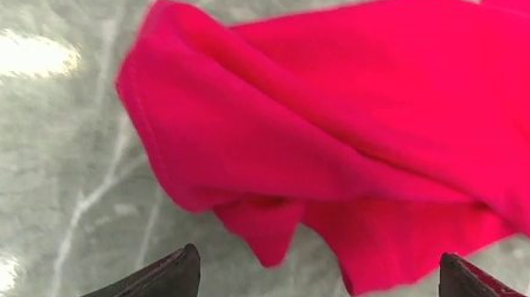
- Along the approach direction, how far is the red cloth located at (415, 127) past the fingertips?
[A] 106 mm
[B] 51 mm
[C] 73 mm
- [A]
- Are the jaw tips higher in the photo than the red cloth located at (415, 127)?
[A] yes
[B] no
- [B]
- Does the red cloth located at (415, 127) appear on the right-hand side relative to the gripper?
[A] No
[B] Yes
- [B]
